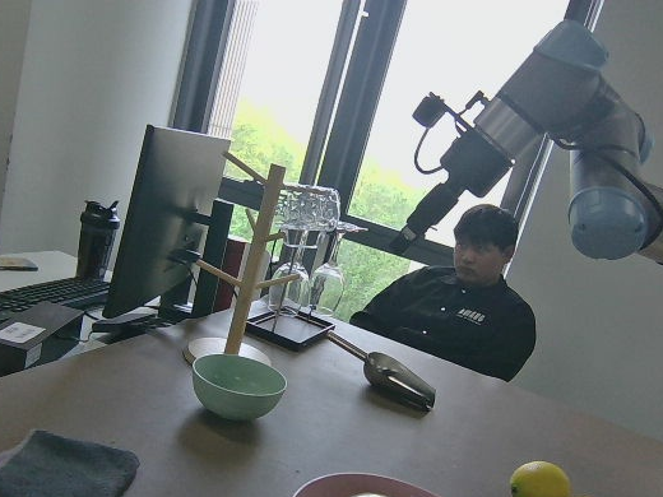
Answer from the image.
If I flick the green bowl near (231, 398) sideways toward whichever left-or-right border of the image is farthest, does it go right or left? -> Right
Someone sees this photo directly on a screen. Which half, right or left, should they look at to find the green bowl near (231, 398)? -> Left
